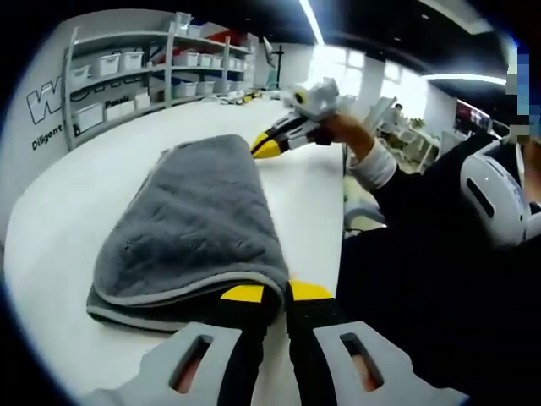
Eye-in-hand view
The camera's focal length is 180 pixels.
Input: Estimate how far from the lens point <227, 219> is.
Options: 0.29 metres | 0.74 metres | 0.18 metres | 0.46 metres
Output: 0.18 metres
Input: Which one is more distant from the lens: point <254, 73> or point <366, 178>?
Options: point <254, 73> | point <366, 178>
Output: point <254, 73>
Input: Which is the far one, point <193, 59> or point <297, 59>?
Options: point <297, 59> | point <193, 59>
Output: point <297, 59>
